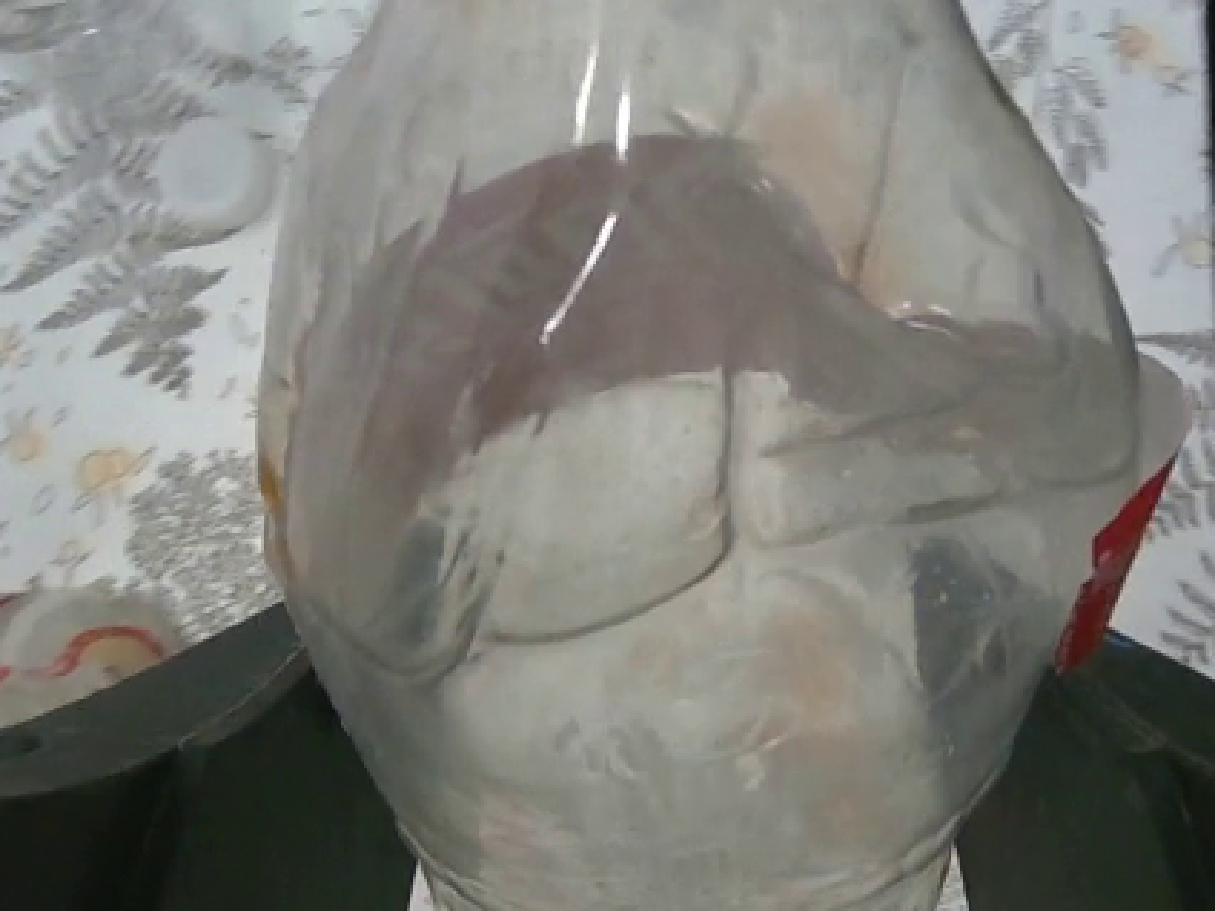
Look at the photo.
> When the cap at 213,170 is moved to the red-and-white label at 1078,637, does it go right or left in the photo? Answer in JSON.
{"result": "right"}
> With respect to the picture, does the cap at 213,170 head down or up to reach the red-and-white label? Answer in JSON.
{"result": "down"}
> Does the cap at 213,170 come in wider than 0.7 in? Answer in JSON.
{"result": true}
> Depth check: is the red-and-white label closer to or farther from the camera than the cap at 213,170 is? Answer closer or farther. Answer in JSON.
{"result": "closer"}
